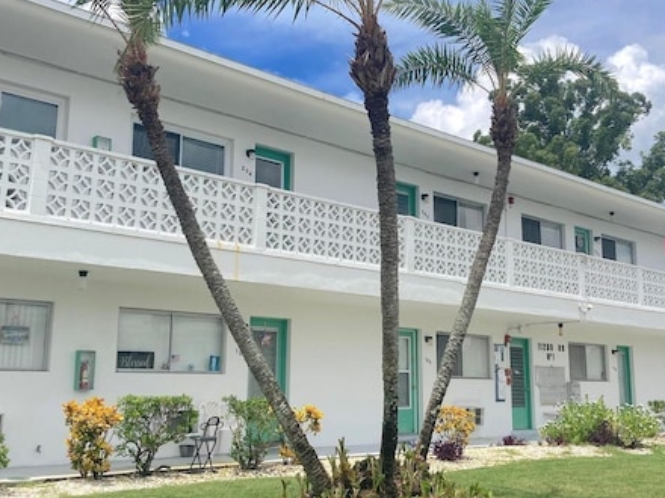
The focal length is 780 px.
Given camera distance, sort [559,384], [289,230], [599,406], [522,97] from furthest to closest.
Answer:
[559,384]
[599,406]
[289,230]
[522,97]

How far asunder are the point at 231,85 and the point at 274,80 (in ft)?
2.46

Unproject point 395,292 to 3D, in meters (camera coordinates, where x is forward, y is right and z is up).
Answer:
(7.93, 0.64, -0.44)

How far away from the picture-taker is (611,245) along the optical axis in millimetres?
24004

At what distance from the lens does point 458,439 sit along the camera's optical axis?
45.0ft

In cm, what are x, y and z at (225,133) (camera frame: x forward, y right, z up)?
(1484, -202, 220)

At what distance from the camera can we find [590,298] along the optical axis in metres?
19.0

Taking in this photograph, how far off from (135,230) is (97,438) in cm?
295

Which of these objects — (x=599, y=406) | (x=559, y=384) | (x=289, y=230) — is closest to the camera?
(x=289, y=230)

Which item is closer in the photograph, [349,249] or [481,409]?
[349,249]

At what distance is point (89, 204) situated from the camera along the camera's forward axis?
36.3ft

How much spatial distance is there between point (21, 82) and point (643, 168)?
131 ft

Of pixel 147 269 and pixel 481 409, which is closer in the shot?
pixel 147 269

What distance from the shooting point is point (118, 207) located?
11.4 meters

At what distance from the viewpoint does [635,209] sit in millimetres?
22647

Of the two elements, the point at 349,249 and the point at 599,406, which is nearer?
the point at 349,249

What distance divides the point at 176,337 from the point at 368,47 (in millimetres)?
7160

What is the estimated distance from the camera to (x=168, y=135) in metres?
14.1

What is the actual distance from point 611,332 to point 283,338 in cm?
1132

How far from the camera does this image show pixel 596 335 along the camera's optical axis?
21.6 meters

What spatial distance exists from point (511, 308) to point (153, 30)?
10892mm

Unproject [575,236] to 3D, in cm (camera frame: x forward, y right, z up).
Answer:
(2268, 715, 38)

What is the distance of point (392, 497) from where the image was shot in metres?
7.72
